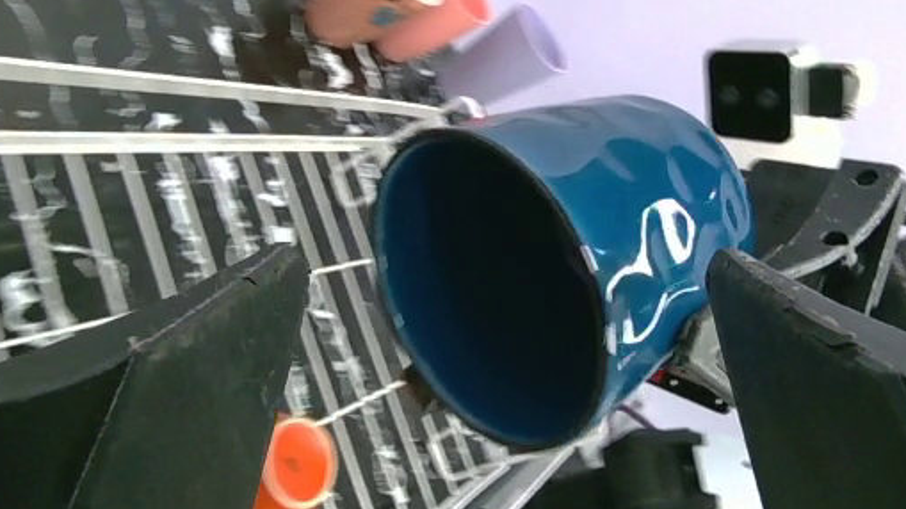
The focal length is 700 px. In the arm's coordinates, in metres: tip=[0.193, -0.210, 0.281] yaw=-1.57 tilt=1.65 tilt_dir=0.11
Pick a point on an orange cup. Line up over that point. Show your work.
Orange cup: pixel (299, 468)
Spot straight below the gripper: below the image
Offset right in the image ≈ 0.086 m
Offset up in the image ≈ 0.036 m
Image right, in the arm's axes = (cos(yaw), sin(yaw)) = (cos(-1.57), sin(-1.57)) = (0.001, -1.000)
Image up, in the arm's axes = (-sin(yaw), cos(yaw)) = (1.000, 0.001)
Move = offset right × image right + offset up × image up = 0.086 × (0.001, -1.000) + 0.036 × (1.000, 0.001) = (0.036, -0.086) m
New position = tip + move = (0.193, -0.210) + (0.036, -0.086) = (0.229, -0.296) m
Distance to move = √(0.036² + (-0.086)²) = 0.093 m
Lined up before moving (within 0.02 m)? 0.093 ≥ 0.02, so no
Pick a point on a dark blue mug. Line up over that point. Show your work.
Dark blue mug: pixel (570, 290)
Spot straight below the gripper: below the image
Offset right in the image ≈ 0.062 m
Offset up in the image ≈ 0.045 m
Image right, in the arm's axes = (cos(yaw), sin(yaw)) = (cos(-1.57), sin(-1.57)) = (0.001, -1.000)
Image up, in the arm's axes = (-sin(yaw), cos(yaw)) = (1.000, 0.001)
Move = offset right × image right + offset up × image up = 0.062 × (0.001, -1.000) + 0.045 × (1.000, 0.001) = (0.045, -0.062) m
New position = tip + move = (0.193, -0.210) + (0.045, -0.062) = (0.238, -0.272) m
Distance to move = √(0.045² + (-0.062)²) = 0.077 m
Lined up before moving (within 0.02 m)? 0.077 ≥ 0.02, so no
